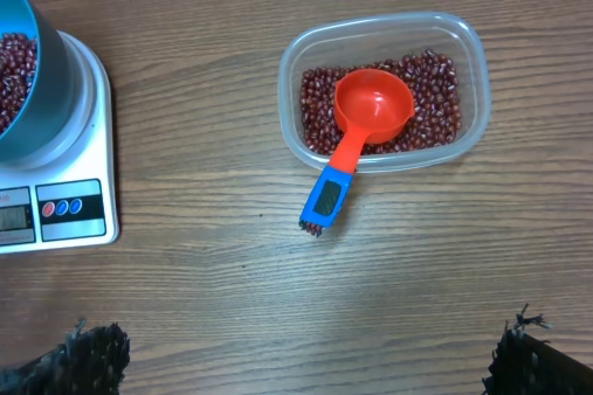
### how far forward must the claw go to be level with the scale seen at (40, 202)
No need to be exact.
26 centimetres ahead.

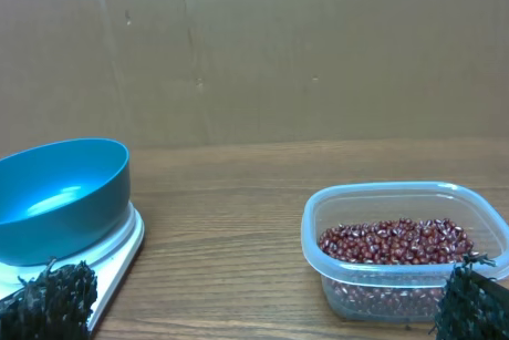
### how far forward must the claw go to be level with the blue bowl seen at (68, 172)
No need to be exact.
31 centimetres ahead.

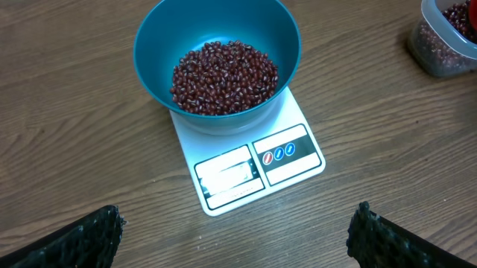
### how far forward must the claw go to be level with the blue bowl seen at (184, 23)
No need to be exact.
25 centimetres ahead.

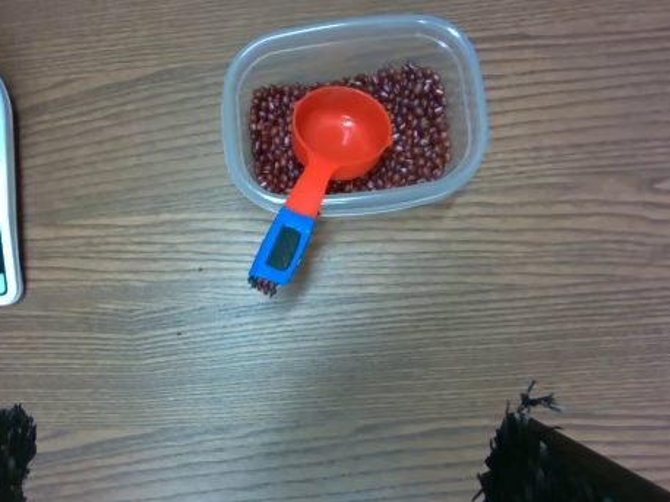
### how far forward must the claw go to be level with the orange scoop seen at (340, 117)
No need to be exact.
27 centimetres ahead.

